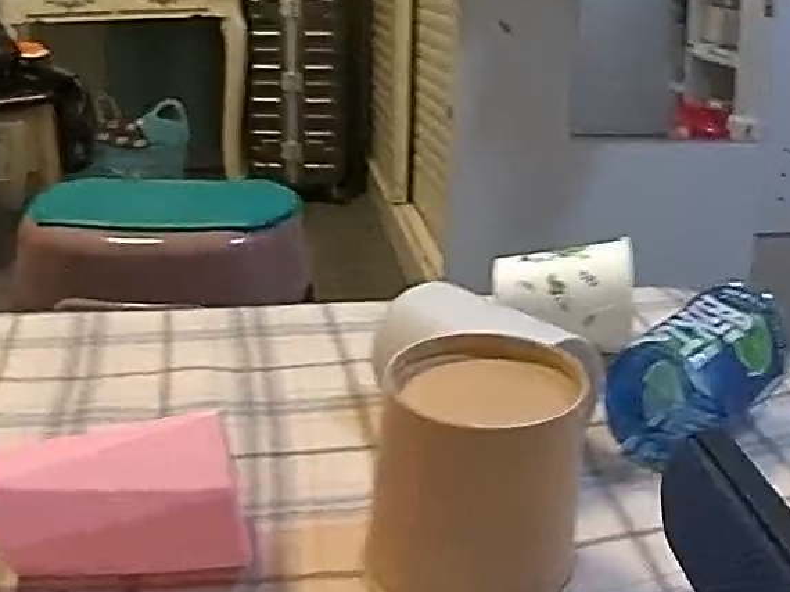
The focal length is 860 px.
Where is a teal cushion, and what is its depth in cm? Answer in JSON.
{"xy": [92, 201], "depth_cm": 99.0}
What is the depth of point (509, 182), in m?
1.41
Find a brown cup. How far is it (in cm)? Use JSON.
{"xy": [484, 420], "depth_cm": 27.0}
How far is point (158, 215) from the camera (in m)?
0.94
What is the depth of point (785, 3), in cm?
138.0
